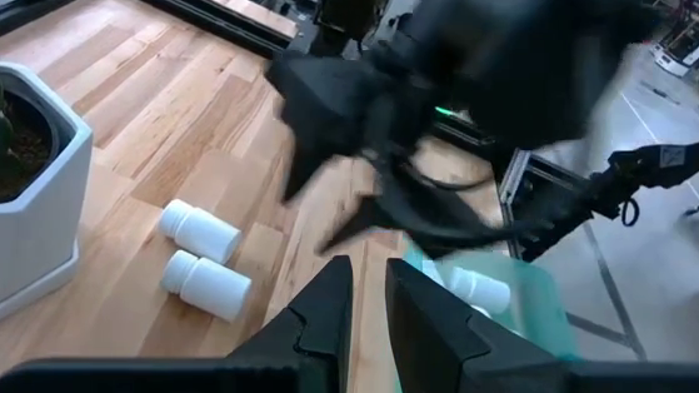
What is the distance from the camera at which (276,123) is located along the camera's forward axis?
0.583 m

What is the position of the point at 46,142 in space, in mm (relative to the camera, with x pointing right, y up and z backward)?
(-200, 36, -259)

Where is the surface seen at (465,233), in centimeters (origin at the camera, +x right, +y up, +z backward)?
(6.3, -2.0, -22.3)

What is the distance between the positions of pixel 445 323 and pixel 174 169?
438mm

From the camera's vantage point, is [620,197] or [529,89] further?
[620,197]

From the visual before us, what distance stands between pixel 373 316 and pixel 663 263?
3.001m

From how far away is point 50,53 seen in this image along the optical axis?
19.26 inches

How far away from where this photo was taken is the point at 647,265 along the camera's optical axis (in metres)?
2.547

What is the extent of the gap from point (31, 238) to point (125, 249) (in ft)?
0.406

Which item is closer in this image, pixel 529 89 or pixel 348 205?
pixel 529 89

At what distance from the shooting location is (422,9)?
0.760 feet

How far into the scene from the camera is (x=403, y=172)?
0.826 ft

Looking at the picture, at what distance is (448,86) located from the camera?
23.4 cm

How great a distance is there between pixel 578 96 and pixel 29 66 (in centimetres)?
56.0

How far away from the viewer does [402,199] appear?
23.9cm

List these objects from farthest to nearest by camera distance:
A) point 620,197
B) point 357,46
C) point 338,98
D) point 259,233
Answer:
point 620,197 > point 357,46 > point 259,233 > point 338,98

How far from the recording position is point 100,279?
1.096 feet

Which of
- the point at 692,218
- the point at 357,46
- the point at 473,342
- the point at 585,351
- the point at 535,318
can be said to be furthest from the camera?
the point at 692,218

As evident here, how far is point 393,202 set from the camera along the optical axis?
23.9 cm

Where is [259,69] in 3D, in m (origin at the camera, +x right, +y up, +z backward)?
(-0.146, 0.205, -0.657)

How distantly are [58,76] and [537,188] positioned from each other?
783 mm

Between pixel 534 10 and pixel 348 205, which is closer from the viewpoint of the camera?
pixel 534 10

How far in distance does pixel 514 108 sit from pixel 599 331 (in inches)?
86.94
